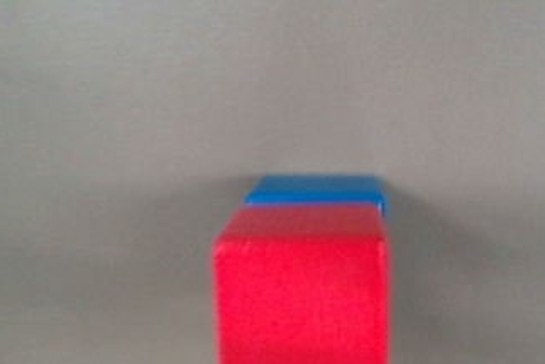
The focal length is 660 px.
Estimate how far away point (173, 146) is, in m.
0.278
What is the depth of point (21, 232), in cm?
28.8
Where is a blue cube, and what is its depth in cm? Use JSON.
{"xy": [315, 192], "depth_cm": 25.2}
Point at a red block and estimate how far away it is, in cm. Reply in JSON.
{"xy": [300, 310], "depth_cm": 18.5}
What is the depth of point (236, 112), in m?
0.275
